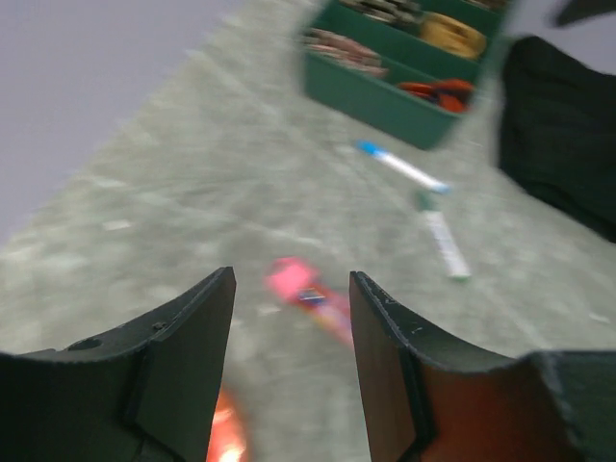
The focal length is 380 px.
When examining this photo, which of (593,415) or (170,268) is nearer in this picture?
(593,415)

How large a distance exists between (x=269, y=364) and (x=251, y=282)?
3.49 inches

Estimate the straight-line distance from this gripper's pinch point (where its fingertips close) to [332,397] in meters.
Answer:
0.270

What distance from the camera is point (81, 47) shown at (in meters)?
0.388

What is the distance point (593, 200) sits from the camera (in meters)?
0.466

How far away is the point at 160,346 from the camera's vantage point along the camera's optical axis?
0.077 m

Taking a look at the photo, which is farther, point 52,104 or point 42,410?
point 52,104

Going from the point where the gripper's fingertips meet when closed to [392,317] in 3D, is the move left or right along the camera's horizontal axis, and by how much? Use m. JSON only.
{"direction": "right", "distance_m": 0.027}

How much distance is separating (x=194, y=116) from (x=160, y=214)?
0.148m

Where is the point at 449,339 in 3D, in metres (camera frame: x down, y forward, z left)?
(0.023, 0.082, -0.031)

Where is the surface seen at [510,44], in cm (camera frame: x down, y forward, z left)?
(-29.7, 58.7, -32.1)

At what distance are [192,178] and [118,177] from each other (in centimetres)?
8.8

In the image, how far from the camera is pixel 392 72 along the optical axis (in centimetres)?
49.1

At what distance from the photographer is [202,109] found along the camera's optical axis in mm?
506

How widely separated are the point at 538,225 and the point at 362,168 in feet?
0.780

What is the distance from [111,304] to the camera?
39.0 centimetres

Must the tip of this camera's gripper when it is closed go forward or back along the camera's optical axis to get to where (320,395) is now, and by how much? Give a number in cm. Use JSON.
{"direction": "forward", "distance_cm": 22.5}

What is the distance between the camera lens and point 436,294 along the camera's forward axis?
43.0 cm

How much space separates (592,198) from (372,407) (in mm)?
508

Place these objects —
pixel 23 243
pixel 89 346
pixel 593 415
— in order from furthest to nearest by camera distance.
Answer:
pixel 23 243 > pixel 89 346 > pixel 593 415

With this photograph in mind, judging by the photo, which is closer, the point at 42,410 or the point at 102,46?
the point at 42,410

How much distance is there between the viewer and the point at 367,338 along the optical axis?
0.352 feet

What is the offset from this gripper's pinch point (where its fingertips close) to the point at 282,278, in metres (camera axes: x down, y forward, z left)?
(0.028, 0.233, 0.019)

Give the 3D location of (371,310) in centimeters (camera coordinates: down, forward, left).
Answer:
(2.1, 10.2, -1.7)

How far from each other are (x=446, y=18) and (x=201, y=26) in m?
0.347

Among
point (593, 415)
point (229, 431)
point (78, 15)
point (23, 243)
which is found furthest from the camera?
point (23, 243)

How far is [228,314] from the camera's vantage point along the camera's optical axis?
0.469 ft
